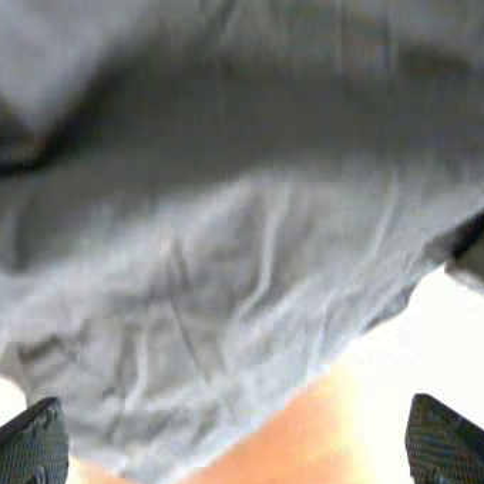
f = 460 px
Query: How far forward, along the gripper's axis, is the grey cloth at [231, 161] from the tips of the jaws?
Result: 4.3 inches
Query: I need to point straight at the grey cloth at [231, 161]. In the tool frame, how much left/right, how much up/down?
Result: 0.1 inches left; 1.0 inches up
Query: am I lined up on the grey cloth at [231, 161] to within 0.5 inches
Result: no
